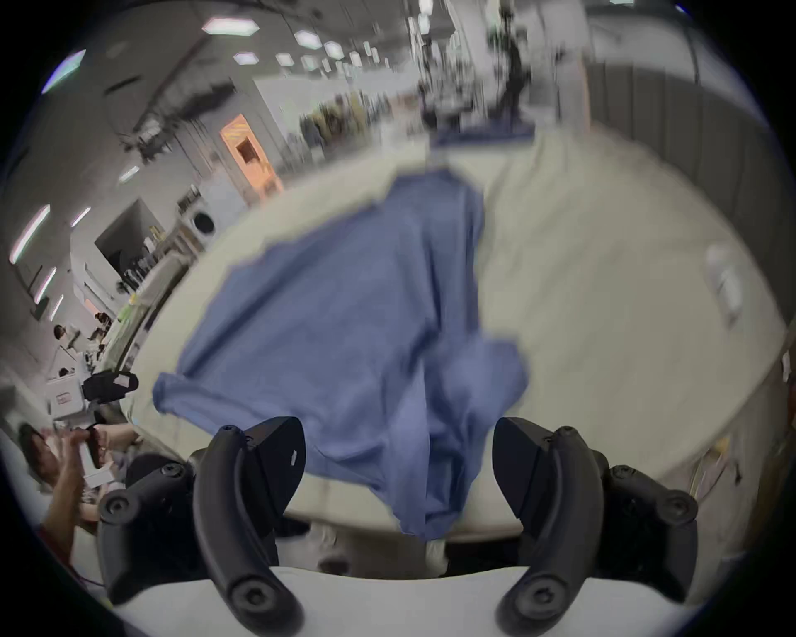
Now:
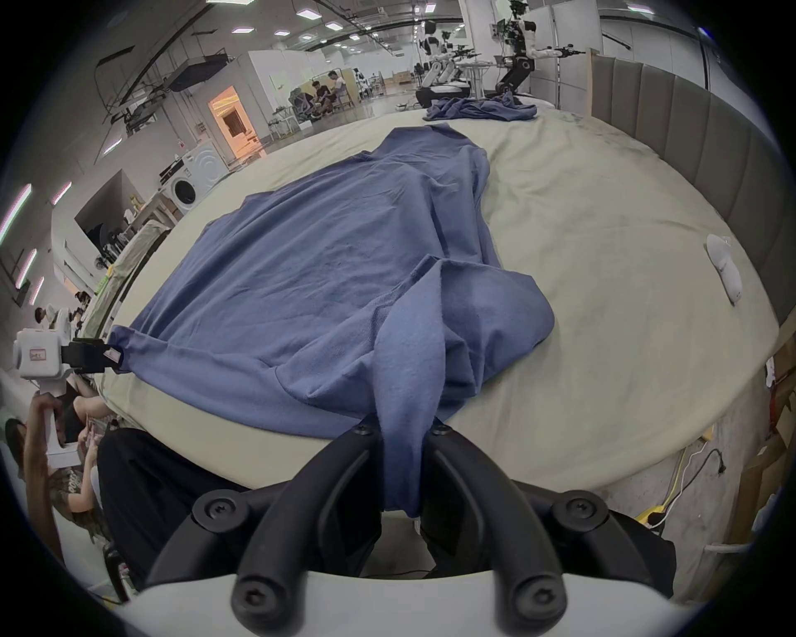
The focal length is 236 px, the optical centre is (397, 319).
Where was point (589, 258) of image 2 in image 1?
[578, 300]
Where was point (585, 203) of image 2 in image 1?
[579, 235]
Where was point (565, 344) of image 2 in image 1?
[545, 390]
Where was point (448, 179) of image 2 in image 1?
[446, 228]
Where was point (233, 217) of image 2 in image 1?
[254, 264]
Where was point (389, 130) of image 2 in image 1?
[393, 166]
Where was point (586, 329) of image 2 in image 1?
[567, 375]
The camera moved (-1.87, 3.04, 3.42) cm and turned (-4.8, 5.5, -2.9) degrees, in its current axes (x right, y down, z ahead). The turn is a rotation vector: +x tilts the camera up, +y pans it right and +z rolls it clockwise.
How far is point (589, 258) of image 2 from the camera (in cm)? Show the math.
In image 1: (578, 300)
Lens distortion: too large to triangulate
Depth by eye ~ 16.7 cm
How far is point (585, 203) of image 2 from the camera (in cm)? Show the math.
In image 1: (579, 235)
Lens distortion: too large to triangulate
Depth by eye ~ 21.0 cm
